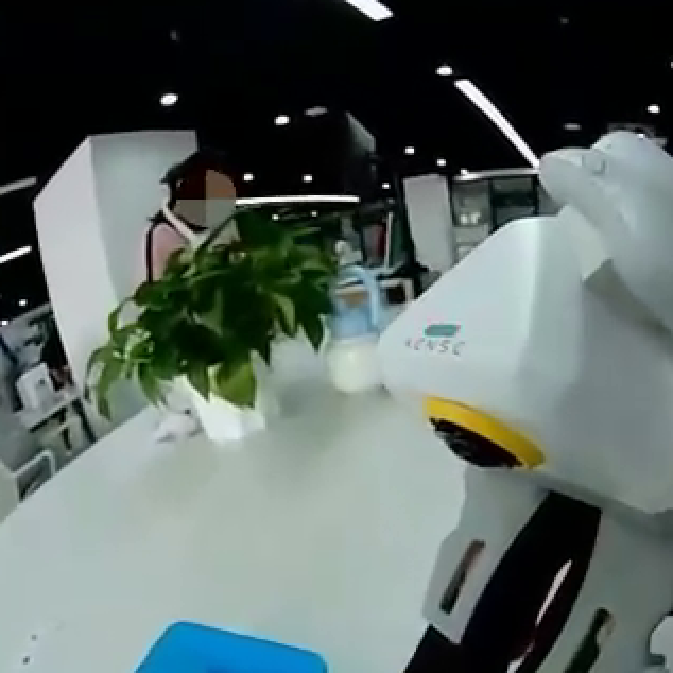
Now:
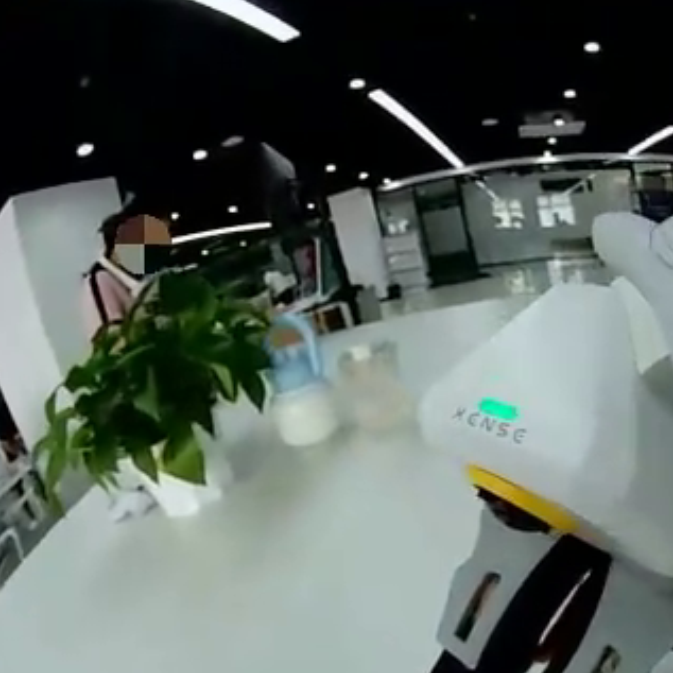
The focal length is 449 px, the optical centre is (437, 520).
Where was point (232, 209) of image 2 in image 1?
[307, 178]
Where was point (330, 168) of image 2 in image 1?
[408, 151]
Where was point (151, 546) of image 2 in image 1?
[188, 467]
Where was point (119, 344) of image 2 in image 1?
[190, 270]
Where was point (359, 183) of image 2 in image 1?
[436, 170]
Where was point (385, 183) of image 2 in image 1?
[462, 173]
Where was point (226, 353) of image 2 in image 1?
[293, 289]
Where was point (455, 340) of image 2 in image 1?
hidden
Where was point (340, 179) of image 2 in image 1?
[418, 163]
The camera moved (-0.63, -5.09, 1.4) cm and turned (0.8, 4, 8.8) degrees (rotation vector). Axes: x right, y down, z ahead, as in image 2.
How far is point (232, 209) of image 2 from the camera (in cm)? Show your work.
Match in image 1: (307, 178)
Lens distortion: too large to triangulate
Estimated depth ≈ 380.5 cm
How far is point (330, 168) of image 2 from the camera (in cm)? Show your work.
Match in image 1: (408, 151)
Lens distortion: too large to triangulate
Estimated depth ≈ 417.4 cm
